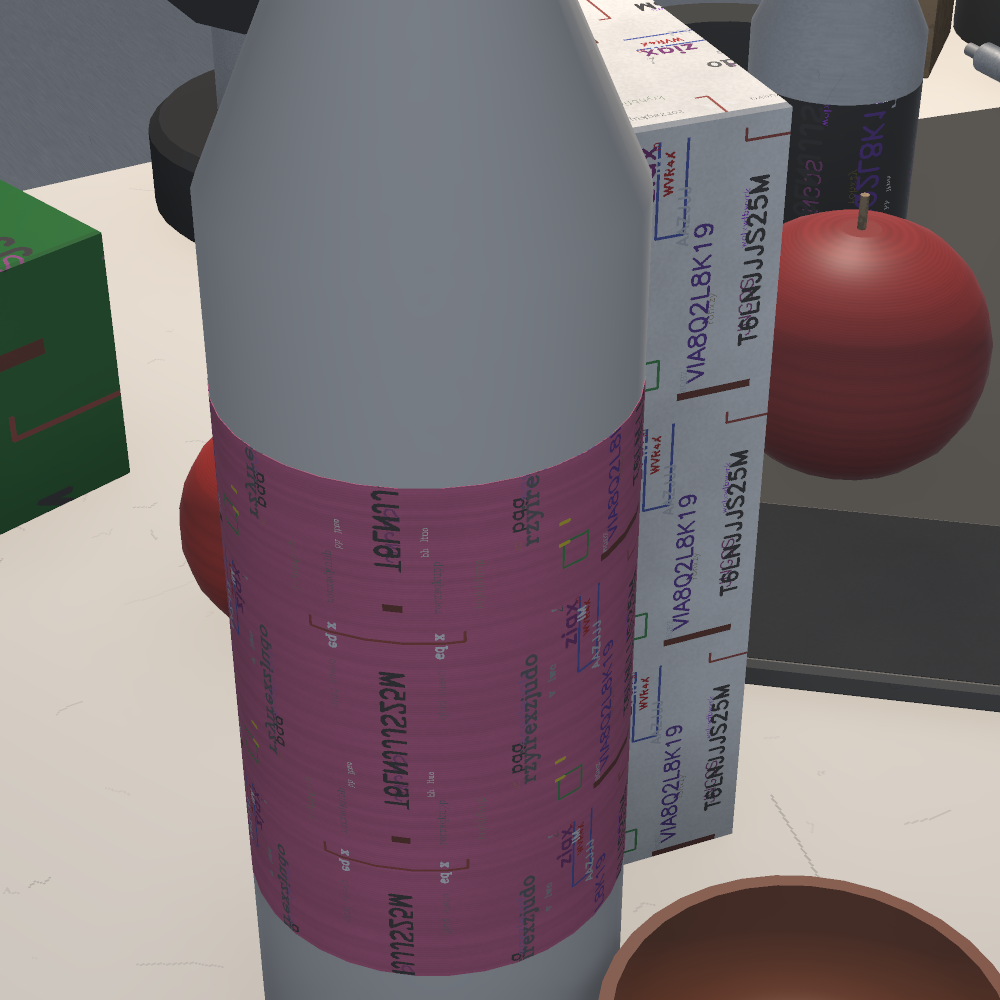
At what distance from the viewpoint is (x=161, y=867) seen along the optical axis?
46.9 centimetres

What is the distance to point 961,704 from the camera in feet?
1.67

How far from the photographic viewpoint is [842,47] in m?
0.60

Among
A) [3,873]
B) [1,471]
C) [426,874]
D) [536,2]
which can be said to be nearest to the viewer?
[536,2]

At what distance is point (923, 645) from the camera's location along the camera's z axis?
1.705 ft

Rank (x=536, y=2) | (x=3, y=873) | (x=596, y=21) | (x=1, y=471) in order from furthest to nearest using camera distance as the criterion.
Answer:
(x=1, y=471) > (x=3, y=873) > (x=596, y=21) > (x=536, y=2)

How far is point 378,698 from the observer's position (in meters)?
0.35

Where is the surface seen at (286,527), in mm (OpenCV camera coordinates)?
(-35, 5, 340)

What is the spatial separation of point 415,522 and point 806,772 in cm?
19.7

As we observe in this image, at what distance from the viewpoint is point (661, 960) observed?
0.42 m

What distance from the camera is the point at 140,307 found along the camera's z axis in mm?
693

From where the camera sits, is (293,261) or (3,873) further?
(3,873)

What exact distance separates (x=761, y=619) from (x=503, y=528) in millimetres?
208

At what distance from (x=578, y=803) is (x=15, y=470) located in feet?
0.83

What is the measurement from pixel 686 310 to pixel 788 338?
0.17 m

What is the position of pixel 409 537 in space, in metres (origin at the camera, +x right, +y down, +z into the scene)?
(-0.015, 0.006, 0.332)

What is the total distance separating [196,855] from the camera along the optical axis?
472mm

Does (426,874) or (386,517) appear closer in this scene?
(386,517)

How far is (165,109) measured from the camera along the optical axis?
73.8 centimetres

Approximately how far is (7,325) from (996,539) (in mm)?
273

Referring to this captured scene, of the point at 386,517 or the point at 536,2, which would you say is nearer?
the point at 536,2

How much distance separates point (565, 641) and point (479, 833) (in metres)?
0.04

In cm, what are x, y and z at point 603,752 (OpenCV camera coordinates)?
(1.9, 4.7, 38.0)
